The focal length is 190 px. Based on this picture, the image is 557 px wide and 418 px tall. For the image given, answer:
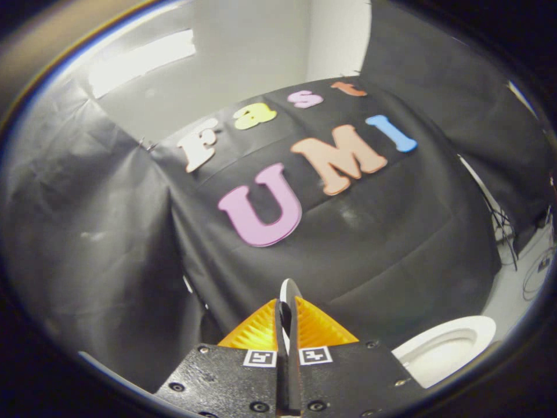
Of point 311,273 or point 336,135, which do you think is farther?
point 336,135

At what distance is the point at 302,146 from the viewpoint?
2.546 ft

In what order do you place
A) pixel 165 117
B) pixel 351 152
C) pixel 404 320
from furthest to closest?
pixel 165 117 > pixel 351 152 > pixel 404 320

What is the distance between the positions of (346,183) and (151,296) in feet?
2.495

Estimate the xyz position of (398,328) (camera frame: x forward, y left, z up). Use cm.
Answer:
(37.8, -38.2, -44.6)

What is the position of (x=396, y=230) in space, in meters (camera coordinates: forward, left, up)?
(0.515, -0.381, -0.079)

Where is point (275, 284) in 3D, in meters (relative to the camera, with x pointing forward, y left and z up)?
(0.549, 0.011, -0.275)

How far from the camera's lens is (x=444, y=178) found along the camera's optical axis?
52.6cm

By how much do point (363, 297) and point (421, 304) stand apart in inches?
8.77

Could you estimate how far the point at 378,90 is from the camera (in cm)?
89.9

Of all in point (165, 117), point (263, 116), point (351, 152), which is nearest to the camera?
point (351, 152)

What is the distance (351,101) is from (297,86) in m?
0.445

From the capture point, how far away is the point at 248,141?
34.89 inches

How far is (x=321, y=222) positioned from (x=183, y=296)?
1.771 ft

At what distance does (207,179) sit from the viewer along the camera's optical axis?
2.729 feet

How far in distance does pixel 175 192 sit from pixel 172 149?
1.524 feet

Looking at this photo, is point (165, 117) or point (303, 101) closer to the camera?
point (303, 101)

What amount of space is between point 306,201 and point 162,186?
0.726 meters

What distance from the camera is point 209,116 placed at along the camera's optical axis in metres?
1.112

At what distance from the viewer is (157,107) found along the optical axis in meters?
1.510

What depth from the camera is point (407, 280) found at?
0.438 meters

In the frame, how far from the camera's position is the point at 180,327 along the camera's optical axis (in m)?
0.354

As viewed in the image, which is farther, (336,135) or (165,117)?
(165,117)
